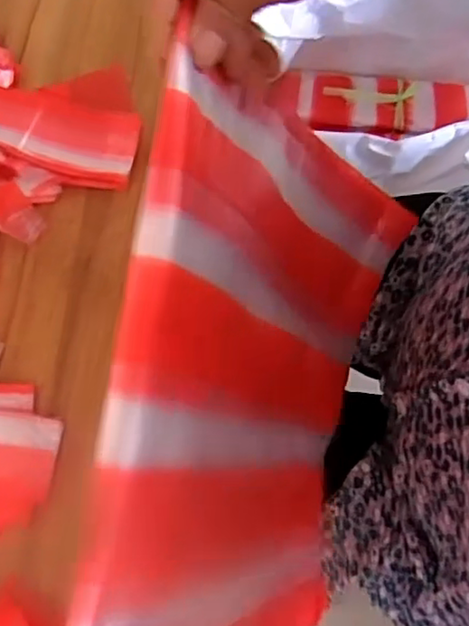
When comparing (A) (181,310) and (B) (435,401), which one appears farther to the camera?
(B) (435,401)

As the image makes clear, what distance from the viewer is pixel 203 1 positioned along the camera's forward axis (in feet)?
0.888

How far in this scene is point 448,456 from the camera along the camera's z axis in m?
0.371

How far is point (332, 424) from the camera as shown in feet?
1.452

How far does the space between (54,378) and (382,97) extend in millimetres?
566

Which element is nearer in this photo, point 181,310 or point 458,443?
point 181,310

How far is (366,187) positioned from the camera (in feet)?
1.389

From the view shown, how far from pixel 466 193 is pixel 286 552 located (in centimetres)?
28.5

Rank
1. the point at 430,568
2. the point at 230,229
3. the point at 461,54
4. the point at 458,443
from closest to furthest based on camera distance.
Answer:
the point at 230,229
the point at 458,443
the point at 430,568
the point at 461,54

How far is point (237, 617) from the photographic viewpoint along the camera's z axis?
327mm

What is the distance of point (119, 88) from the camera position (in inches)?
19.94

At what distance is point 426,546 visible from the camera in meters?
0.429

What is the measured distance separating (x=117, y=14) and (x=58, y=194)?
27.5 centimetres

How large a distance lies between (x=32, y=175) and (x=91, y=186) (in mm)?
46

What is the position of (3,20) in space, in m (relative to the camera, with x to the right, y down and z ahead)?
(-0.231, -0.293, 0.625)

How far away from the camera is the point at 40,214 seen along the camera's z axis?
0.494 metres

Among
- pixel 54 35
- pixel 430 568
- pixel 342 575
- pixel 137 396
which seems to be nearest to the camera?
pixel 137 396

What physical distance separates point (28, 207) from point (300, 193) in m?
0.232

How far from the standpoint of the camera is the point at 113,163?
19.33 inches

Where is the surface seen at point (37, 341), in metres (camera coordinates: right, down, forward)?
(-0.145, 0.021, 0.469)

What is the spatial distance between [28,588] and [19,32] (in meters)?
0.518

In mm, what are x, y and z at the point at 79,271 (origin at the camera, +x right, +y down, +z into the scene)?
(-114, -31, 468)

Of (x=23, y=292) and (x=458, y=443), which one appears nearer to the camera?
(x=458, y=443)
